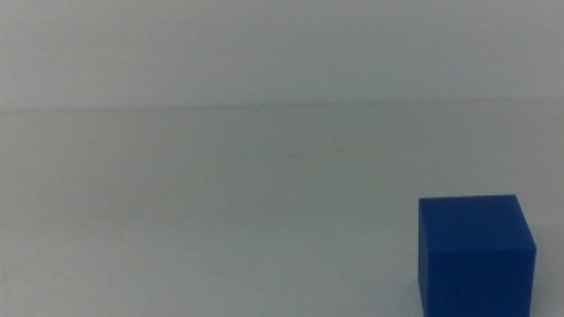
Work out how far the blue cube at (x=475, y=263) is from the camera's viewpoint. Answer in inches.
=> 13.8
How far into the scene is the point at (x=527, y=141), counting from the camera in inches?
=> 22.1
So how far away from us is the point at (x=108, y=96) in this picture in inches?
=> 25.7
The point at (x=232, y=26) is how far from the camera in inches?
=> 24.3
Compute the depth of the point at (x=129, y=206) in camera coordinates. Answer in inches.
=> 20.1
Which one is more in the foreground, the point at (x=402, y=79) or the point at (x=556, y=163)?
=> point at (x=556, y=163)
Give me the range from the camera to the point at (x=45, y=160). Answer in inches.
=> 22.9
